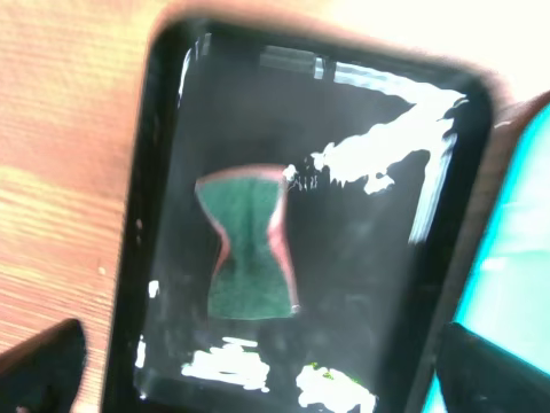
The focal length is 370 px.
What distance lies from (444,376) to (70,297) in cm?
25.2

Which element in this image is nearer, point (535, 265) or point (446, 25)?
point (446, 25)

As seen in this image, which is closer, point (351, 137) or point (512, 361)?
point (512, 361)

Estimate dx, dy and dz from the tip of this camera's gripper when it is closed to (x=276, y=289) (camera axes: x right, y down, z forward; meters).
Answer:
(0.005, 0.015, 0.126)

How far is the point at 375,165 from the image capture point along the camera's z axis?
0.771 feet

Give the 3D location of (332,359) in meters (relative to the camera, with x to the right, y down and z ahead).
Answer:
(0.040, 0.106, 0.259)

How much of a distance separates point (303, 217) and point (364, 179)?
4.6 cm

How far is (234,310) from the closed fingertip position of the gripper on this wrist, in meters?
0.13

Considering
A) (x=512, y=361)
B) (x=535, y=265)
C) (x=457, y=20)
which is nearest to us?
(x=512, y=361)

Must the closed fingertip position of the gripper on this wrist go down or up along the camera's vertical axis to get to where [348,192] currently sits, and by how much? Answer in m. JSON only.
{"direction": "up", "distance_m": 0.043}

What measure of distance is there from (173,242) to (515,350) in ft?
0.79

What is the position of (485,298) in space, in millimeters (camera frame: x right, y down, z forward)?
(138, 61, 248)

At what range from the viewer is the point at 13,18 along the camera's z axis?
228 mm

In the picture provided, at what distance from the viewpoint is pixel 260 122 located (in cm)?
23.2

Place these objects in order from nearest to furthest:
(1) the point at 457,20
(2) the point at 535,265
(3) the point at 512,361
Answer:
(3) the point at 512,361 → (1) the point at 457,20 → (2) the point at 535,265

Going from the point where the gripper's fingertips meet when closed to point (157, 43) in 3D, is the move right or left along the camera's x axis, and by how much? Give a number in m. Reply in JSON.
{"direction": "left", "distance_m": 0.056}

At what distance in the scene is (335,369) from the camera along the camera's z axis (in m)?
0.26

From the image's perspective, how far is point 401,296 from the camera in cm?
24.9

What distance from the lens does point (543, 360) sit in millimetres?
254

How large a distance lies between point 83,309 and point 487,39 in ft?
1.04

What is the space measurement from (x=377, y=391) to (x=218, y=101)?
225 mm

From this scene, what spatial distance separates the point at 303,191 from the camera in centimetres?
23.9

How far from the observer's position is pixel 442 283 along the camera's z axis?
9.74 inches

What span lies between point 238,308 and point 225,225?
5.2 centimetres

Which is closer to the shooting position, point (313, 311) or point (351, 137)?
point (351, 137)

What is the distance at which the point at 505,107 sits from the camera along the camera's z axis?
23.0 centimetres

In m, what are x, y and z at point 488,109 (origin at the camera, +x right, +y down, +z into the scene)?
(0.129, -0.059, 0.229)
